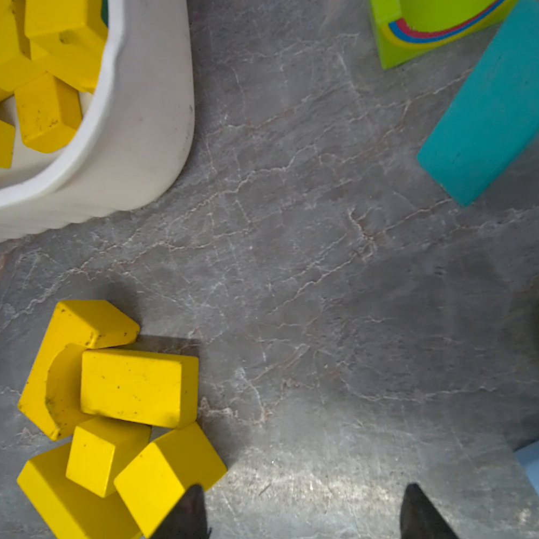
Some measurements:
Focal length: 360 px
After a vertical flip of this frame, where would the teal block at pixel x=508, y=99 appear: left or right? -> Right.
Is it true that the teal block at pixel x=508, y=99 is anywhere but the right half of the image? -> No.
